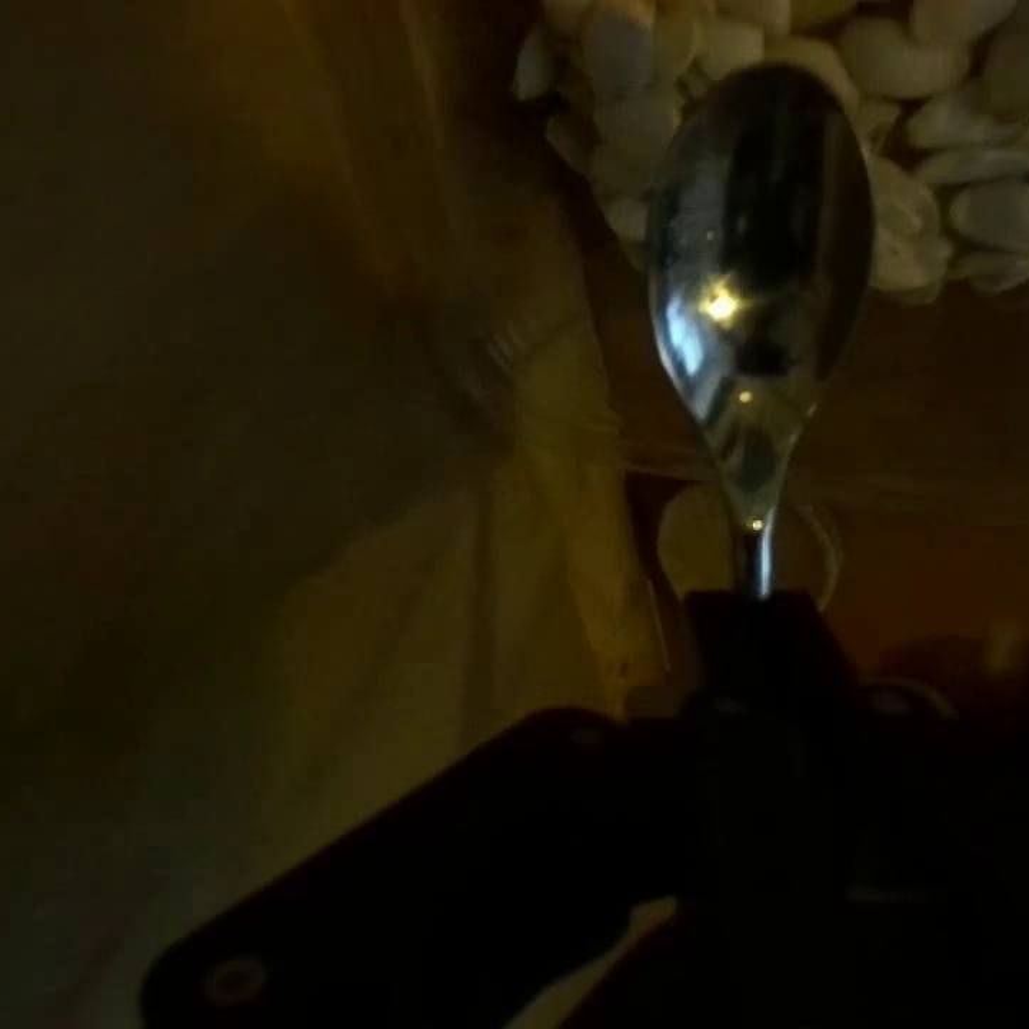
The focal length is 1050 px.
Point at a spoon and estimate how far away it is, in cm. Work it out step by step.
Pixel: (766, 230)
Endpoints: (645, 271), (856, 317)
Apparent size = √((856 - 645)² + (317 - 271)²) = 216 px
Actual size ≈ 3.1 cm
Distance from the camera = focal length × actual size / apparent size = 1050 × 3.1 / 216 = 15.1 cm
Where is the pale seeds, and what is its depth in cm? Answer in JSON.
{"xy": [1002, 130], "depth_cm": 16.9}
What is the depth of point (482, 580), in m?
0.247
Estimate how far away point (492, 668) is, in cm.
25.8
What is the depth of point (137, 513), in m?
0.152
